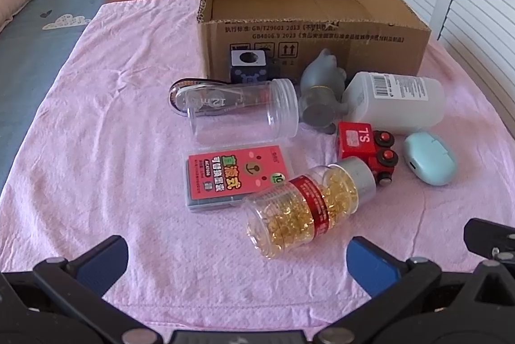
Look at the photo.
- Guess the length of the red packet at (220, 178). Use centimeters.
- 8.0 cm.
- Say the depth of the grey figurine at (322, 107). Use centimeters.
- 28.0 cm.
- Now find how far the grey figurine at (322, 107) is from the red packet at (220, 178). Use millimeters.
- 107 mm.
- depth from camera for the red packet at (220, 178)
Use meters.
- 0.259 m.
